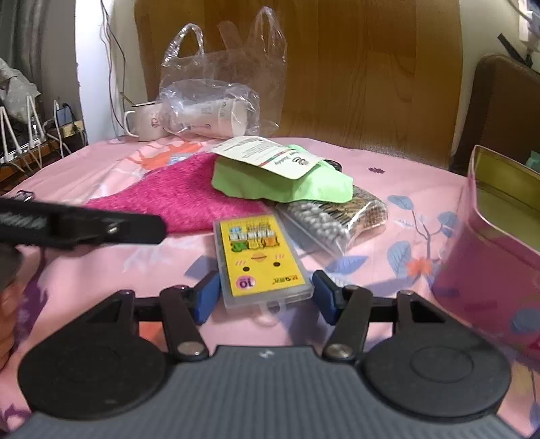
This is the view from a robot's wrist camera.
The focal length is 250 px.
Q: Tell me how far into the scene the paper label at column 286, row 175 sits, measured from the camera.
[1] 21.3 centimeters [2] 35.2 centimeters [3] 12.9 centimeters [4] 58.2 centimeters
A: [1] 21.3 centimeters
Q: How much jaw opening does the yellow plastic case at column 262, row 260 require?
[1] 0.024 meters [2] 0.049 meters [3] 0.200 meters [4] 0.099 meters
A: [2] 0.049 meters
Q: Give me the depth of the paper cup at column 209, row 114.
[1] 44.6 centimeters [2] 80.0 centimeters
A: [1] 44.6 centimeters
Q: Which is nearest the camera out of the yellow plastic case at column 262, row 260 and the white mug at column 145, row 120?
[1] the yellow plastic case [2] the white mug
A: [1] the yellow plastic case
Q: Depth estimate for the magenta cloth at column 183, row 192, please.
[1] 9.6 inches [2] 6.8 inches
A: [1] 9.6 inches
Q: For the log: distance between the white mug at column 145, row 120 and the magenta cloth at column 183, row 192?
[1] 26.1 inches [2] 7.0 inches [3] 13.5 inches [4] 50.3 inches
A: [3] 13.5 inches
